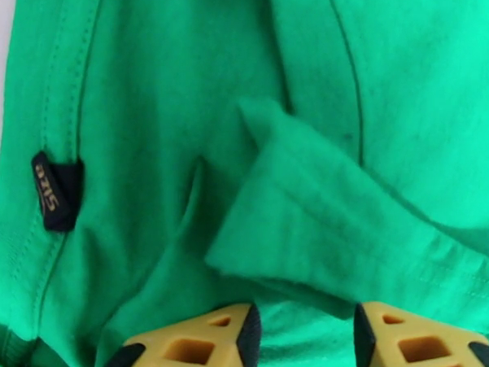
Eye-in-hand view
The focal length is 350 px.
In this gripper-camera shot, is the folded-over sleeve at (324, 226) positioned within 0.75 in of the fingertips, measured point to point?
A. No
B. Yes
A
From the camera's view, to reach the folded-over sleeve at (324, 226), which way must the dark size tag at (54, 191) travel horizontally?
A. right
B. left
A
